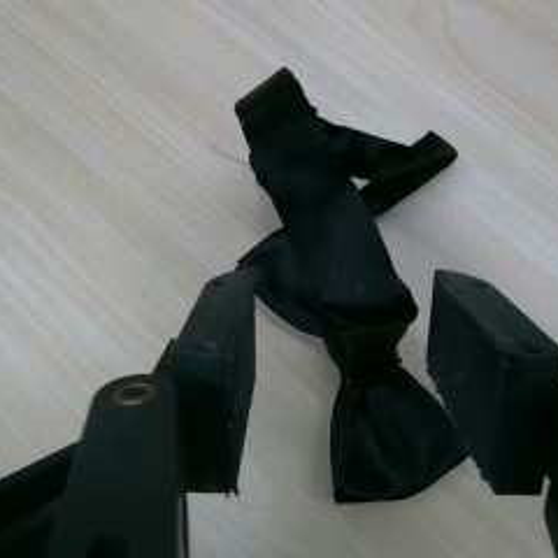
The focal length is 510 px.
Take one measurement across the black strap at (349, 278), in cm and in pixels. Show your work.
True size ≈ 12.6 cm
Endpoints: (344, 128), (358, 500)
Size in the image = √((358 − 344)² + (500 − 128)²) = 372 px
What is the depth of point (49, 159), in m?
0.204
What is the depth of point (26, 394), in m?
0.185
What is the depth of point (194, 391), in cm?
7.4
